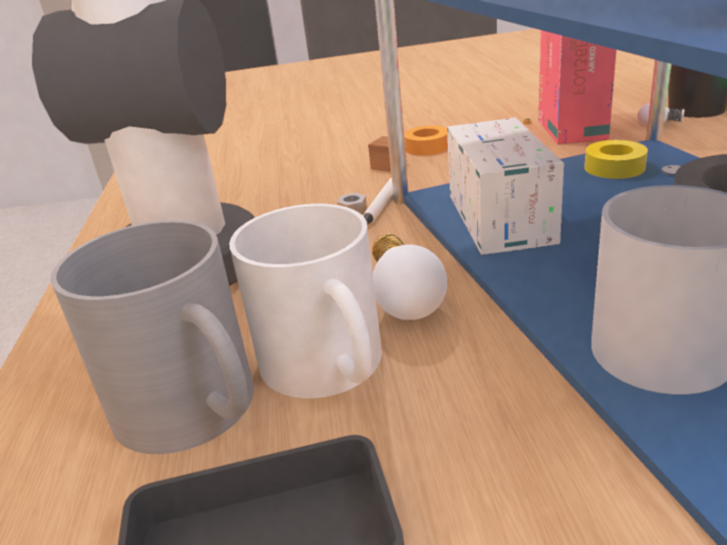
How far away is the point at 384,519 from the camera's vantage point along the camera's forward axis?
31.4 cm

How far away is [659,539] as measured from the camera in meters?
0.293

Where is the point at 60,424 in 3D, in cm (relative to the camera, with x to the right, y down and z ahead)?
(-19.2, 9.7, 40.8)

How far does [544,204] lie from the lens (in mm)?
503

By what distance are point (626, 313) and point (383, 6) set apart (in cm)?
34.6

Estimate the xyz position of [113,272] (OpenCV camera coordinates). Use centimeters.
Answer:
(-15.6, 0.0, 40.0)

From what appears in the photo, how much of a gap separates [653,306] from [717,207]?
3.19 inches

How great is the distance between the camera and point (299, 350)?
0.385 meters

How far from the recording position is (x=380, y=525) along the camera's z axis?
0.312 meters

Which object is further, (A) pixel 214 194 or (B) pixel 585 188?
(B) pixel 585 188

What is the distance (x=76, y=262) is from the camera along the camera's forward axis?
1.234 feet

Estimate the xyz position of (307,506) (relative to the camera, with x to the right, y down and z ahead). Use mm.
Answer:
(-28, 119, 327)

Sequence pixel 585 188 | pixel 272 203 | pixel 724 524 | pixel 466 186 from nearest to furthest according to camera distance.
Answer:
pixel 724 524, pixel 466 186, pixel 585 188, pixel 272 203

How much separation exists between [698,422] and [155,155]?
404 mm

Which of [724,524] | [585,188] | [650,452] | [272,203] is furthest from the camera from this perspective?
[272,203]

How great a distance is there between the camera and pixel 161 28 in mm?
442

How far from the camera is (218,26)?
2.013m

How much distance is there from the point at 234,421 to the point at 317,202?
0.329m

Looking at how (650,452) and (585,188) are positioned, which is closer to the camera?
(650,452)

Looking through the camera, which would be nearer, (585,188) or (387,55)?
(387,55)

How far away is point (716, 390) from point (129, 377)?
0.324 metres

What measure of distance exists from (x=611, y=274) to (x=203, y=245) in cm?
23.9

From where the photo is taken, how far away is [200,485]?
32.2 centimetres
